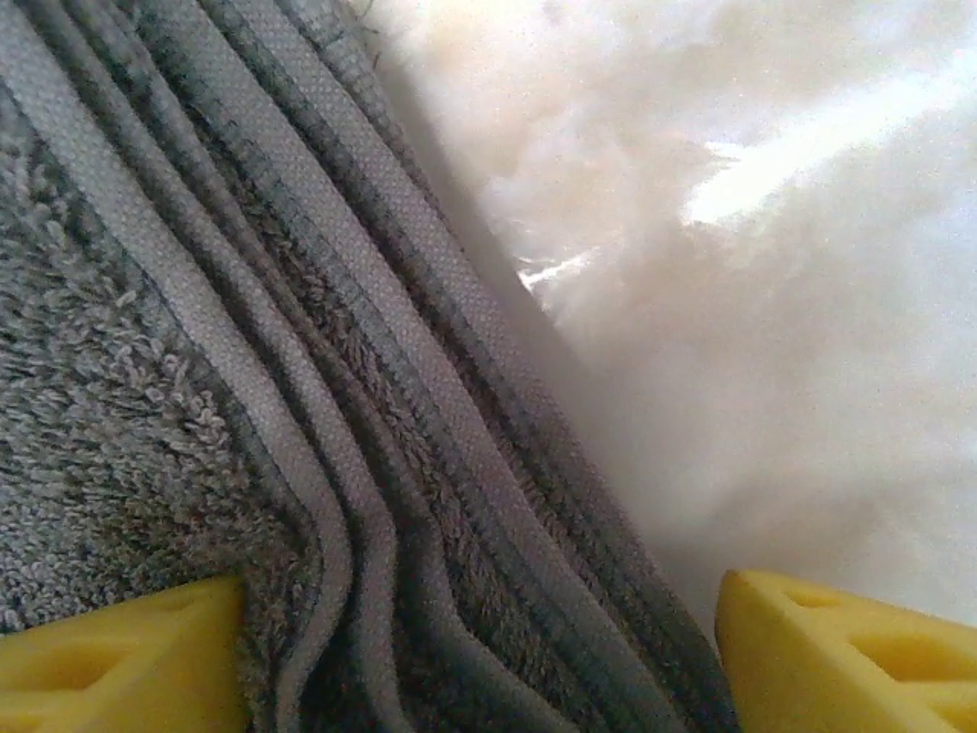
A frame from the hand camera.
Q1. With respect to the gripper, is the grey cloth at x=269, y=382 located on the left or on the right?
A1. Going by the photo, left.

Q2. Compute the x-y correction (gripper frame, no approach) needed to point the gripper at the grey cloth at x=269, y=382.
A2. It's 3.3 cm left and 3.3 cm up in the gripper's frame.

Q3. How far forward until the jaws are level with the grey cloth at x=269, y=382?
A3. 0.9 cm forward.

